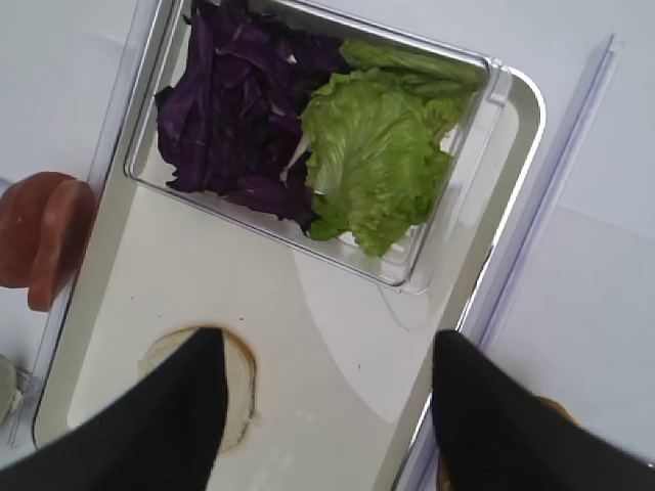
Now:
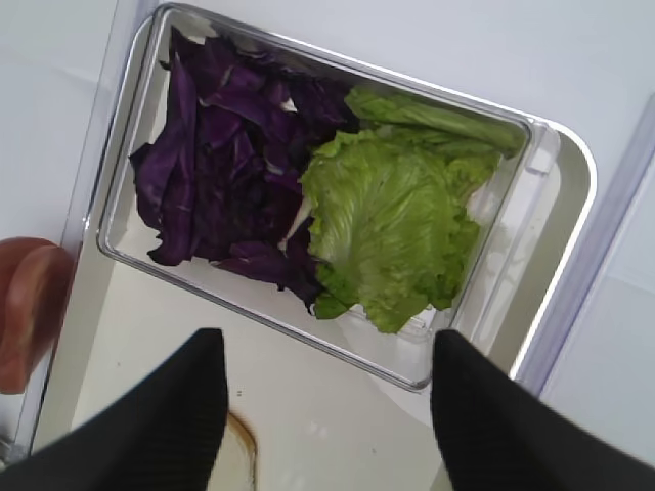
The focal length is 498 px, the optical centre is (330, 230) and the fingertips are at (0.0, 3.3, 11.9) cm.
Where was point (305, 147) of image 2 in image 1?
[304, 91]
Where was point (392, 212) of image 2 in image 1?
[377, 142]
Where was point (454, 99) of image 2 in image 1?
[430, 46]
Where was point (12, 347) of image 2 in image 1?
[44, 262]
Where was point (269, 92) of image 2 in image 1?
[274, 48]
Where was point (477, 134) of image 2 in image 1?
[447, 73]
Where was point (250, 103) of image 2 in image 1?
[258, 53]
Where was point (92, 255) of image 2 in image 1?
[118, 182]
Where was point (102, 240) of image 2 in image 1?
[128, 167]
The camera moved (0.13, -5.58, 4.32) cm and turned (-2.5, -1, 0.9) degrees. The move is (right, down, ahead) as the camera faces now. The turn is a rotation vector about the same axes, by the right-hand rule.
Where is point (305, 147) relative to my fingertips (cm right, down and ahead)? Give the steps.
Same point in image 1: (304, 91)
Lens distortion: small
Without the rotation = (304, 91) rotated by (2.5, 1, -0.9) degrees = (310, 68)
Disparity in y = 68 − 147 = -79 px
Pixels from centre = 68 − 230 = -162 px
Depth = (focal length × move down − pixels from centre × move ahead) / disparity = (498 × (-5.58) − (-162) × 4.32) / (-79) = (-2778.84 − (-699.84)) / (-79) = -2079 / (-79) = 26.3 cm
Right of the camera = (x − centre x) × depth / focal length = (305 − 330) × 26.3 / 498 = -1.3 cm
Down from the camera = (y − centre y) × depth / focal length = (147 − 230) × 26.3 / 498 = -4.4 cm
Offset = (right, down, depth) − fingertips = (-1.3, -4.4, 26.3) − (0.0, 3.3, 11.9) = (-1.3, -7.7, 14.4) cm
Is that point where the fingertips would close? no
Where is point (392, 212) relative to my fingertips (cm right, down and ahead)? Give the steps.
Same point in image 1: (377, 142)
Lens distortion: small
Without the rotation = (377, 142) rotated by (2.5, 1, -0.9) degrees = (385, 118)
Disparity in y = 118 − 212 = -94 px
Pixels from centre = 118 − 230 = -112 px
Depth = (focal length × move down − pixels from centre × move ahead) / disparity = (498 × (-5.58) − (-112) × 4.32) / (-94) = (-2778.84 − (-483.84)) / (-94) = -2295 / (-94) = 24.4 cm
Right of the camera = (x − centre x) × depth / focal length = (392 − 330) × 24.4 / 498 = 3.0 cm
Down from the camera = (y − centre y) × depth / focal length = (212 − 230) × 24.4 / 498 = -0.9 cm
Offset = (right, down, depth) − fingertips = (3.0, -0.9, 24.4) − (0.0, 3.3, 11.9) = (3.0, -4.2, 12.5) cm
Is that point where the fingertips would close? no
